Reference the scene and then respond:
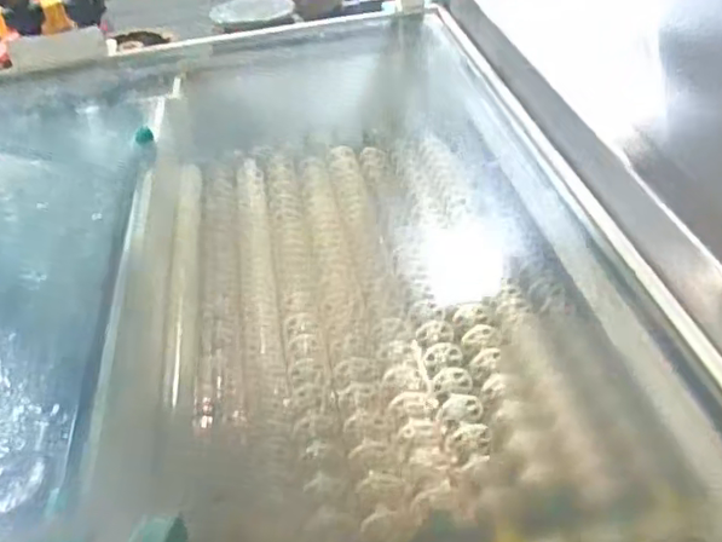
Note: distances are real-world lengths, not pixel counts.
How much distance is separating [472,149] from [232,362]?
1.459 feet

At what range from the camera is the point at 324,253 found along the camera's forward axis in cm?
85.8

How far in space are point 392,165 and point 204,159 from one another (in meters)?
0.270

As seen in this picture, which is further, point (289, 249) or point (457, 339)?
point (289, 249)

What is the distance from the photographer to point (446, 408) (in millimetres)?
667

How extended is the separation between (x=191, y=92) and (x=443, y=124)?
1.190ft

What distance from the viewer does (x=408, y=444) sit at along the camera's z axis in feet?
2.101

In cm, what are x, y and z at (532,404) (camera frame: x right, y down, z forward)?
(15.7, 12.2, 64.8)

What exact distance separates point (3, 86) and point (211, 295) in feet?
1.612

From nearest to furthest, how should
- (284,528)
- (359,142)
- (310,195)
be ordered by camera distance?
1. (284,528)
2. (310,195)
3. (359,142)

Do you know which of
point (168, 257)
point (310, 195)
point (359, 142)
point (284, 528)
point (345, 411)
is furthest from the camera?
point (359, 142)

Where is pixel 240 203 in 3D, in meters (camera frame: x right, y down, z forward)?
(-0.159, -0.089, 0.949)

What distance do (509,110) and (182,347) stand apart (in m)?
0.441

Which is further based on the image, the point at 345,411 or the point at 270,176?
the point at 270,176

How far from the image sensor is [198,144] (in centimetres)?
103.0

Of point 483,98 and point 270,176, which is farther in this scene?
point 270,176

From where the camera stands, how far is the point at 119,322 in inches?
25.55

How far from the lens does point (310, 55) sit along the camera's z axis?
105.2 cm

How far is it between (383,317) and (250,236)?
0.225 m

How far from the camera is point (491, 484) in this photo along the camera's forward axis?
23.43 inches

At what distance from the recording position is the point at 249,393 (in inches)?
28.00

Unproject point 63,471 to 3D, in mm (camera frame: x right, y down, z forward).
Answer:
(-203, 137, 497)

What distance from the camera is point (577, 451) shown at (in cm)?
60.1
